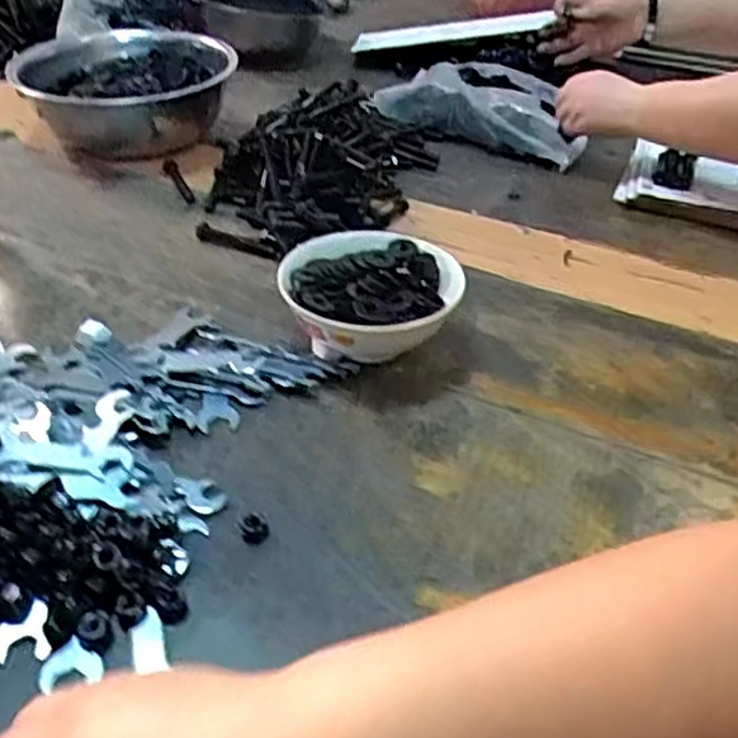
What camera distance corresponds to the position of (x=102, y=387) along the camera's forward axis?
0.55 metres

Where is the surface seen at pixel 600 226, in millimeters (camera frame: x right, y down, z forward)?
(246, -152, 835)

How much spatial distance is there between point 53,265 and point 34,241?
5.7 centimetres

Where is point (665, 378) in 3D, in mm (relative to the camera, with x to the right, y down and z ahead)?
(231, 7, 613)

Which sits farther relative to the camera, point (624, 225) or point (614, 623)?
point (624, 225)

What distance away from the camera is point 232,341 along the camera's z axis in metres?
0.62

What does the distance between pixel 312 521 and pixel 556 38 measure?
0.83m

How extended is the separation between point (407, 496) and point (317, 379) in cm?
12.3

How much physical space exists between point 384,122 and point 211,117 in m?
0.21

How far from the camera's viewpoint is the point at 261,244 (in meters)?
0.74

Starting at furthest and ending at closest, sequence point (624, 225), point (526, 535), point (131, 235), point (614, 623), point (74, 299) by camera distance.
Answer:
point (624, 225)
point (131, 235)
point (74, 299)
point (526, 535)
point (614, 623)

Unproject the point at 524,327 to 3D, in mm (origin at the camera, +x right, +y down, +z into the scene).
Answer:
(132, -35, 669)

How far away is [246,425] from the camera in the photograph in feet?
1.82

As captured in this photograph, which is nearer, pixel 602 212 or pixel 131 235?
pixel 131 235

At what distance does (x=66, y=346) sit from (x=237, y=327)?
132mm

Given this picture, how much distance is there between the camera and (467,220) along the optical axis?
2.734ft

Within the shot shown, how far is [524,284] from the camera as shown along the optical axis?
72.3 cm

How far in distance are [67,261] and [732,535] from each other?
59.6 cm

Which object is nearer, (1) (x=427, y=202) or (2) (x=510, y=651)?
(2) (x=510, y=651)

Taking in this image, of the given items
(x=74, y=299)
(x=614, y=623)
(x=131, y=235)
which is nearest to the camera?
(x=614, y=623)

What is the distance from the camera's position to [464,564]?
0.47 meters

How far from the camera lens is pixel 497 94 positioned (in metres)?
1.02

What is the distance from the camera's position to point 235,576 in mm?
455
